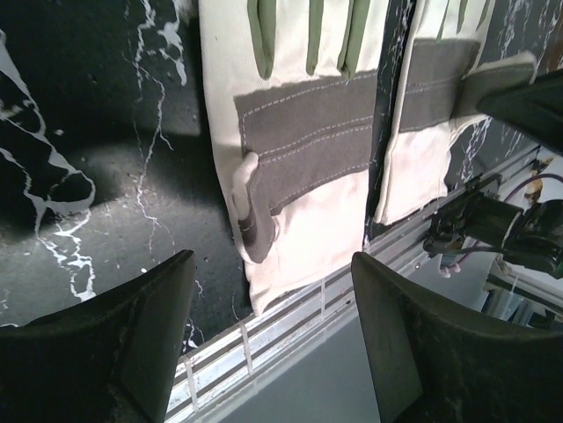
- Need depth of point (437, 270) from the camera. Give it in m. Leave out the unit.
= 0.521
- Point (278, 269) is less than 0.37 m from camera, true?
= yep
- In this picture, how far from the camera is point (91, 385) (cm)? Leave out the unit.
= 6.7
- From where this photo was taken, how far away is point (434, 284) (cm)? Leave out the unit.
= 53.3
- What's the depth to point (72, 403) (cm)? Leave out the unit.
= 6.5
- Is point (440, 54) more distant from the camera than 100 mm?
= yep
